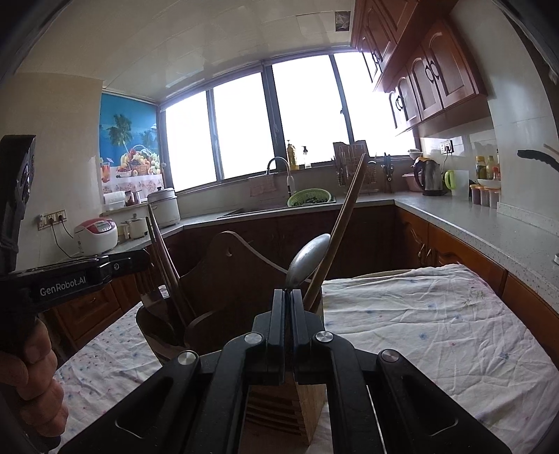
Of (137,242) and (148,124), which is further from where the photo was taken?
(148,124)

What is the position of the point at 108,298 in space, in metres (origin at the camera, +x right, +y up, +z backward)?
(-0.884, -0.294, -0.783)

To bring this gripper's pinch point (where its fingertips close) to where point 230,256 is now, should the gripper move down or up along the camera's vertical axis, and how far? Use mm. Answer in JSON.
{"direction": "up", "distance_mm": 24}

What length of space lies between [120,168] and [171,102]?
3.477 ft

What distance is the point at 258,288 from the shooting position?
0.161m

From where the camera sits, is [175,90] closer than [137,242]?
No

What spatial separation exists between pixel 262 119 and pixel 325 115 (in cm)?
59.7

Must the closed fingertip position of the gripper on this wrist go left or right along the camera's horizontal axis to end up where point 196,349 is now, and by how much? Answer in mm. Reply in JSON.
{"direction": "left", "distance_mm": 60}

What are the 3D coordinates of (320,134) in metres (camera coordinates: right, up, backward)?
(0.330, 0.955, -1.779)

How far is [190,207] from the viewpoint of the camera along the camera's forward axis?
2.063 meters

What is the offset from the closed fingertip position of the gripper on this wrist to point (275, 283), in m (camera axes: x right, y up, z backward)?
(-0.007, 0.004, -0.026)

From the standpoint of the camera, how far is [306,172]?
169.2 centimetres

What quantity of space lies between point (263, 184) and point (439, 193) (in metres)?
1.369

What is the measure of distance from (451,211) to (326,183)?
1.130m

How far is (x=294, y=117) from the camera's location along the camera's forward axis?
5.854 ft

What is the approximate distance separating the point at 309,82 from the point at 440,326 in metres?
2.164

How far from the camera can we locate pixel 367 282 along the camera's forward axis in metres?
0.399

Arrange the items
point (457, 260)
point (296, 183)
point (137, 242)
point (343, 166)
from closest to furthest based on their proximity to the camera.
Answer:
1. point (457, 260)
2. point (137, 242)
3. point (343, 166)
4. point (296, 183)

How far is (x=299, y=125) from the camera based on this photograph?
1.798m

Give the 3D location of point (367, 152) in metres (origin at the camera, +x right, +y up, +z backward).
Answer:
(0.652, 0.689, -1.503)

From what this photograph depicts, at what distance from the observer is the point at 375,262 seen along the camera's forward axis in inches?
47.71

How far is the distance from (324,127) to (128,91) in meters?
2.074

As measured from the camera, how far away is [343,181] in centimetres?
150.6

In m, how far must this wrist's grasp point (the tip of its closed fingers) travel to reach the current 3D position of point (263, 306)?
0.039

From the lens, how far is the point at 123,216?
4.703 feet

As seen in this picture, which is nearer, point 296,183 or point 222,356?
point 222,356

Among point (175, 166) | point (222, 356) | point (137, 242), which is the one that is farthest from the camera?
point (175, 166)
